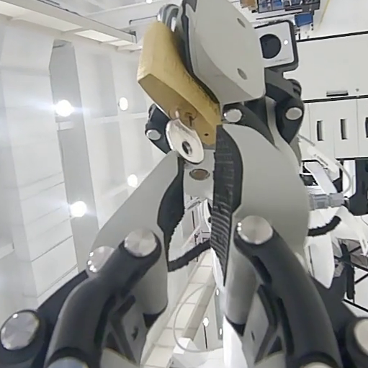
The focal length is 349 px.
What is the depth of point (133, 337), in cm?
8.1
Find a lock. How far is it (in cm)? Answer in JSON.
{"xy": [171, 77], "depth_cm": 12.5}
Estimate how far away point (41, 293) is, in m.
3.604
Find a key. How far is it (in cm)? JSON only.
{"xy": [186, 145], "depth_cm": 13.6}
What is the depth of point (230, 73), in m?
0.140
